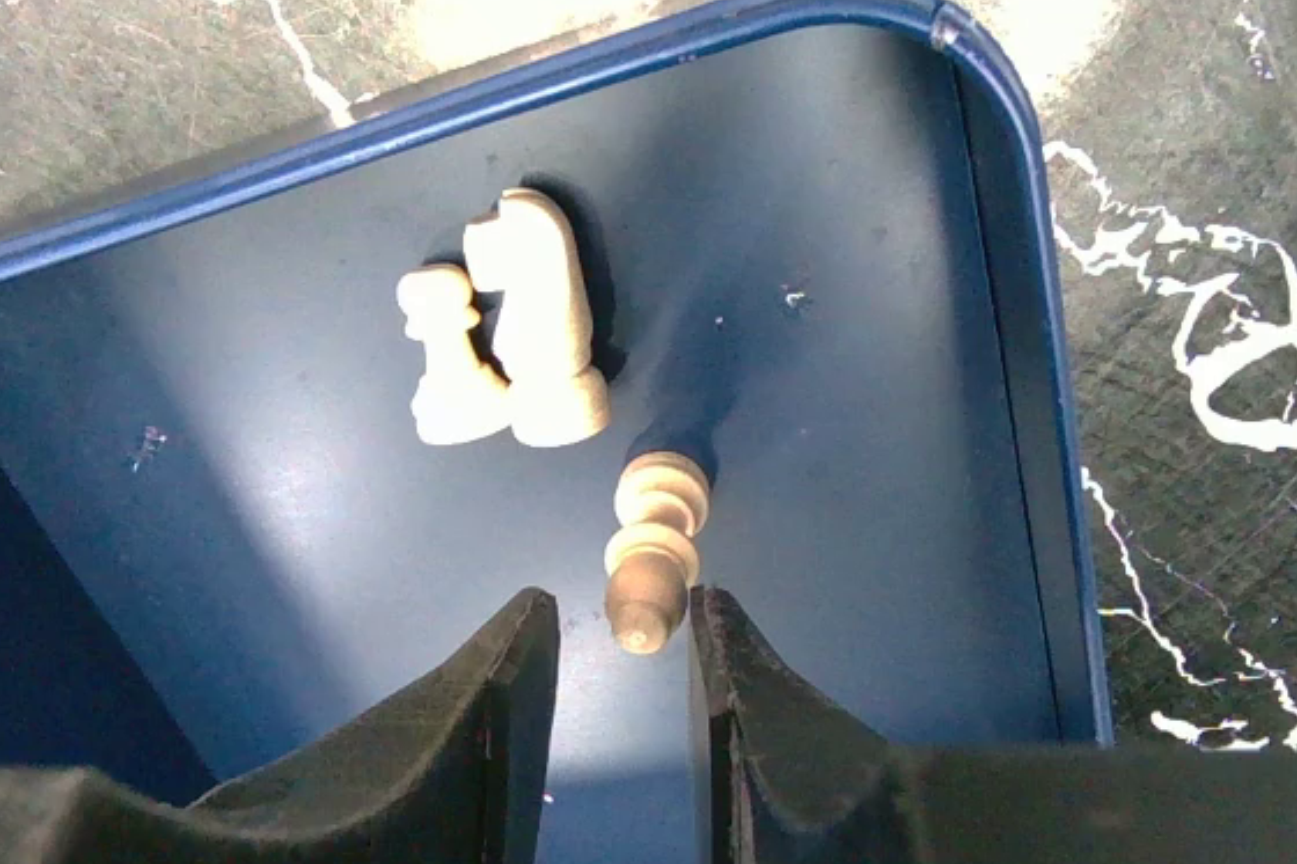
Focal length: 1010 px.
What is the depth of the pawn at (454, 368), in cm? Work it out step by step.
Physical size ~ 2.8 cm
Opposite edges: (441, 264), (464, 441)
Size in the image = sqrt((464 - 441)**2 + (441 - 264)**2) = 178 px
Distance from the camera = focal length * physical size / size in the image = 1010 * 2.8 / 178 = 15.9 cm
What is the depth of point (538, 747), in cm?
14.6
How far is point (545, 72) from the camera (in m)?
0.10
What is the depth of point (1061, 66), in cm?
14.4
